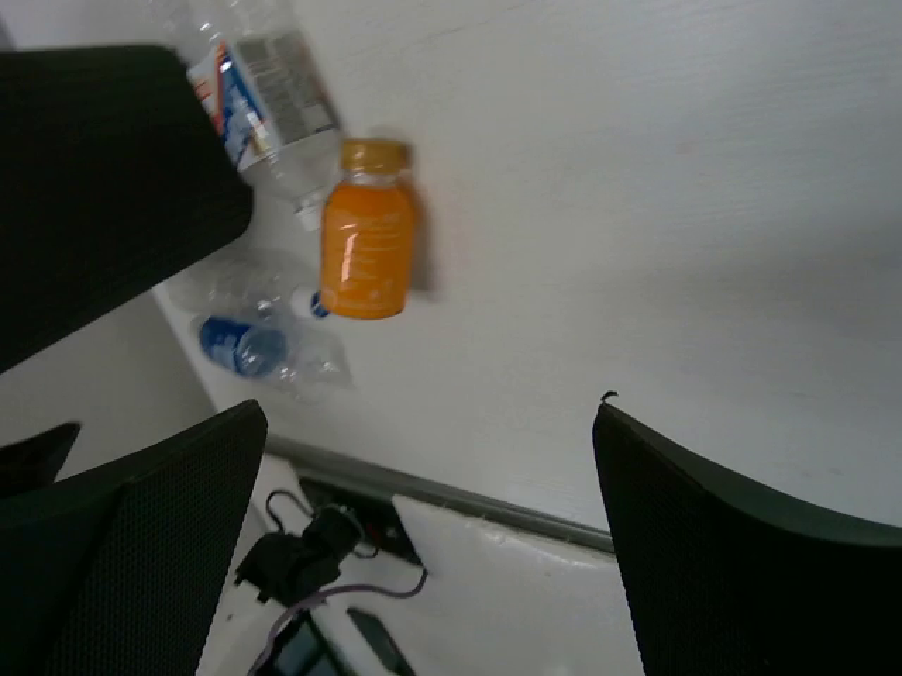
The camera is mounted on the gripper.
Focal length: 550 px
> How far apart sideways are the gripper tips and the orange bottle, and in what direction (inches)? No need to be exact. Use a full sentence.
The left/right gap between the gripper fingers and the orange bottle measures 2 inches to the left.
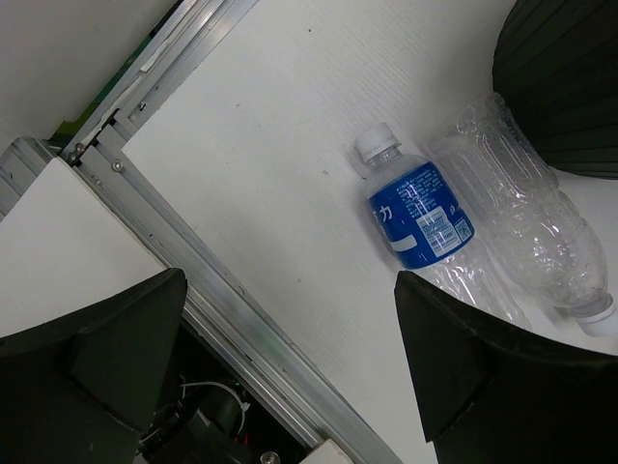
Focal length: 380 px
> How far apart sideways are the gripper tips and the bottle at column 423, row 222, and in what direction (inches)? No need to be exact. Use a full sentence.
The left/right gap between the gripper fingers and the bottle at column 423, row 222 measures 4 inches to the right.
